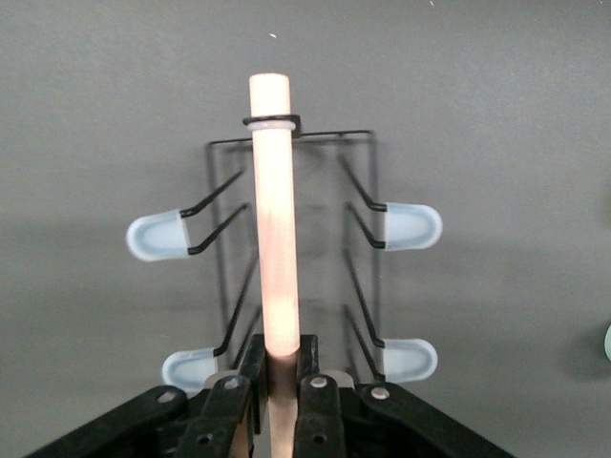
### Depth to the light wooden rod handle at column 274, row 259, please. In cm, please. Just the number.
14.0

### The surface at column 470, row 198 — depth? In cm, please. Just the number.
33.6

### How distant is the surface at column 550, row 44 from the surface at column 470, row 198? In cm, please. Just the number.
14.4

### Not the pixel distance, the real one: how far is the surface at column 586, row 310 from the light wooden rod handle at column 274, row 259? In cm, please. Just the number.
37.3

